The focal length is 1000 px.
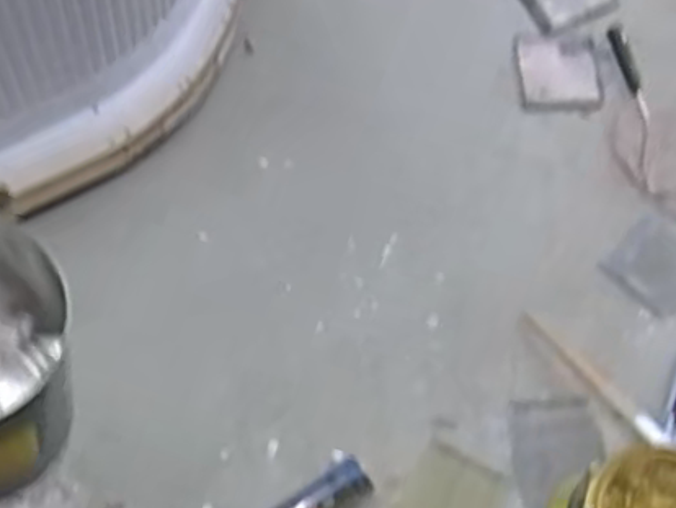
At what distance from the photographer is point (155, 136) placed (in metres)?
1.379

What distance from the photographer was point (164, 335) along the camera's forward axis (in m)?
1.352

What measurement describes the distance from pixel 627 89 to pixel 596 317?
379 millimetres

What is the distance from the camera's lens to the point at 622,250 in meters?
1.432

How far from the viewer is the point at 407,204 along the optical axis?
1.443 meters

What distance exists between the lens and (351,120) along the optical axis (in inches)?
59.05

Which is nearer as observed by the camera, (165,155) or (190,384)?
(190,384)

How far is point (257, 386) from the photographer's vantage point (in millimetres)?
1326

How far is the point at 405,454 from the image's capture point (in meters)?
1.302

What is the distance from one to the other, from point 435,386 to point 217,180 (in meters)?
0.431

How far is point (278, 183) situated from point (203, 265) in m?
0.165

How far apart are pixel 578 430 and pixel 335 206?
17.63 inches

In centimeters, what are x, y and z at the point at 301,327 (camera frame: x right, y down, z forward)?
(-5.0, 10.0, 137.1)

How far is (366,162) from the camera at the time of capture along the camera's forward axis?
4.820ft

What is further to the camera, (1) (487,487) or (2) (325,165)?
(2) (325,165)

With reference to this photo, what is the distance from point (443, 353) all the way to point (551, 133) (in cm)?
37.8

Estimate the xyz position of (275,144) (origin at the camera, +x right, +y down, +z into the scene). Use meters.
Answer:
(-0.093, -0.159, 1.480)

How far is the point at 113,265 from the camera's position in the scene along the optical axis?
1394mm

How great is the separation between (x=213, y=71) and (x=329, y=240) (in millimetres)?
287

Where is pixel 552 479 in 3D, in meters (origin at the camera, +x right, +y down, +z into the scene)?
(0.273, 0.289, 1.307)
